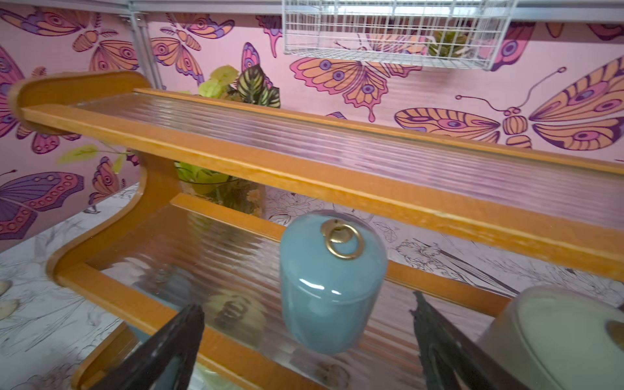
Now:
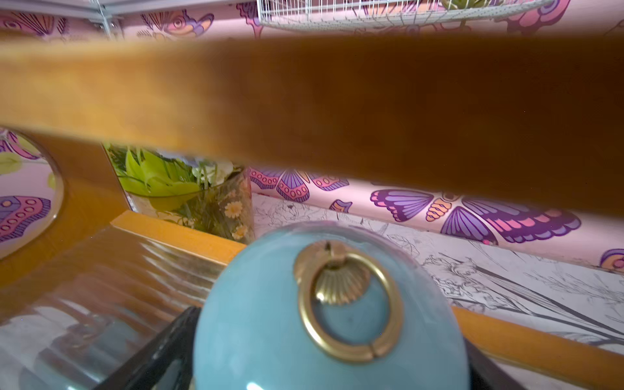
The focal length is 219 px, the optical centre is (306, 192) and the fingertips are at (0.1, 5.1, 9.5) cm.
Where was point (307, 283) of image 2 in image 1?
[327, 235]
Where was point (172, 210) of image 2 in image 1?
[205, 193]
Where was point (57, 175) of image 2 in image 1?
[142, 167]
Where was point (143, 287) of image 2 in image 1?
[196, 246]
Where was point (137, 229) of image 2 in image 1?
[190, 207]
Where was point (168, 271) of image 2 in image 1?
[212, 237]
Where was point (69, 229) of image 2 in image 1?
[146, 204]
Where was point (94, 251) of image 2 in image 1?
[164, 221]
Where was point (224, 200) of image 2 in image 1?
[247, 188]
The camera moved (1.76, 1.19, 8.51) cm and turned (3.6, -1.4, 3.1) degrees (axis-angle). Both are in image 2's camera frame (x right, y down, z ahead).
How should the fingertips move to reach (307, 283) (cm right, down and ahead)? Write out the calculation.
Same point in image 1: (327, 235)
Lens distortion: small
Without the rotation = (327, 235) rotated by (-3.6, 1.4, -3.1) degrees = (335, 248)
Disparity in y = 248 - 283 = -35 px
Pixels from centre = 248 - 192 = 56 px
Depth = (focal length * move down - pixels from centre * move ahead) / disparity = (219 * 1.19 - 56 * 8.51) / (-35) = (260.61 - 476.56) / (-35) = -215.95 / (-35) = 6.2 cm
Right of the camera ~ 0.0 cm
Down from the camera ~ 2.4 cm
Offset = (right, down, depth) - fingertips = (0.0, 2.4, 6.2) - (0.1, 5.1, 9.5) = (-0.1, -2.7, -3.3) cm
Would closing now pinch that exact spot? no
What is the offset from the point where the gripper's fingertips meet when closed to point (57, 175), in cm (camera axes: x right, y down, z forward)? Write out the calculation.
Same point in image 1: (142, 167)
Lens distortion: small
Without the rotation = (142, 167) rotated by (-3.6, 1.4, -3.1) degrees = (150, 190)
Disparity in x = 150 - 57 = 93 px
Pixels from centre = 150 - 306 = -156 px
Depth = (focal length * move right - pixels from centre * move ahead) / disparity = (219 * 1.76 - (-156) * 8.51) / 93 = (385.44 - (-1327.56)) / 93 = 1713 / 93 = 18.4 cm
Right of the camera ~ -21.0 cm
Down from the camera ~ -1.3 cm
Offset = (right, down, depth) - fingertips = (-21.0, -1.3, 18.4) - (0.1, 5.1, 9.5) = (-21.1, -6.4, 8.9) cm
Would closing now pinch that exact spot? no
